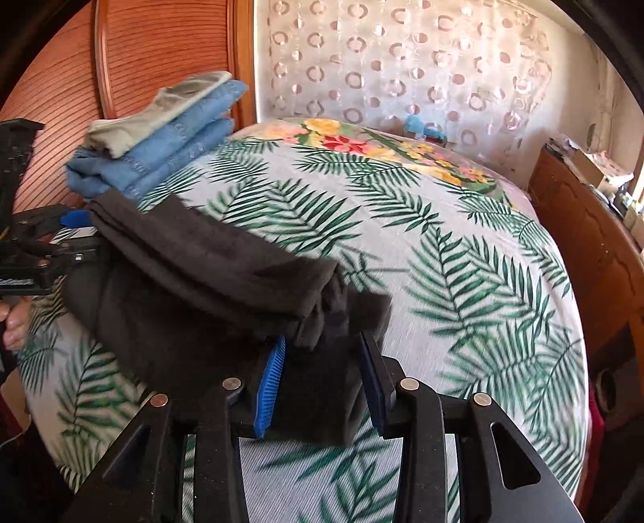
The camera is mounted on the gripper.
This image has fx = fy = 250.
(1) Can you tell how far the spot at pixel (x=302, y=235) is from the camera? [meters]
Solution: 0.214 meters
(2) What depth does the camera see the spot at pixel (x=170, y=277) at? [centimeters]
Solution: 12.6 centimeters
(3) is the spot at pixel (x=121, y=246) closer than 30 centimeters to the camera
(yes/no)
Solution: yes
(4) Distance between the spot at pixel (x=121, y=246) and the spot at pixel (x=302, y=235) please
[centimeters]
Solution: 14.5 centimeters
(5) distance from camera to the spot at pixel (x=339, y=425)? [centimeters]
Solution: 10.8 centimeters
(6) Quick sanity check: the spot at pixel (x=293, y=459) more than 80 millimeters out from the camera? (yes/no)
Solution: yes
